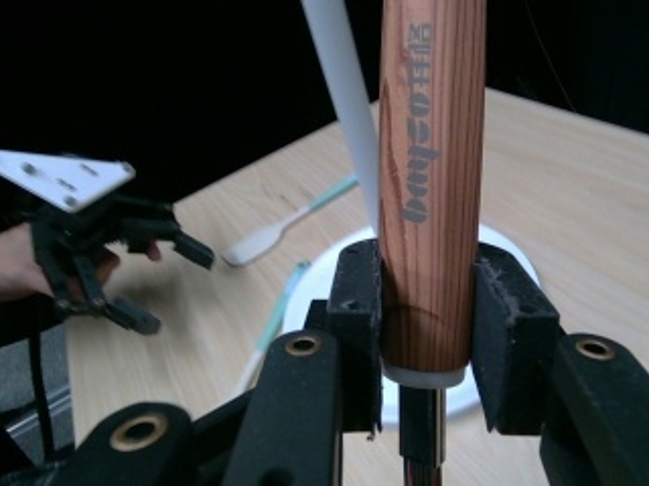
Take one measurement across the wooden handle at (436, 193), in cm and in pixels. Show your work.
Actual size ≈ 2.0 cm
Opposite edges: (379, 192), (479, 194)
Size in pixels = √((479 − 379)² + (194 − 192)²) = 100 px
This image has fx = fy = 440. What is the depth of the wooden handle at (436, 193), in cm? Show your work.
Distance = focal length × actual size / size in pixels = 440 × 2.0 / 100 = 8.8 cm
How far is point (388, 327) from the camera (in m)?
0.093
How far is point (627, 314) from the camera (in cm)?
31.7
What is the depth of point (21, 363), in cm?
127.5
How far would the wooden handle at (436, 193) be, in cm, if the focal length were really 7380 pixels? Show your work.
Distance = focal length × actual size / size in pixels = 7380 × 2.0 / 100 = 147.6 cm
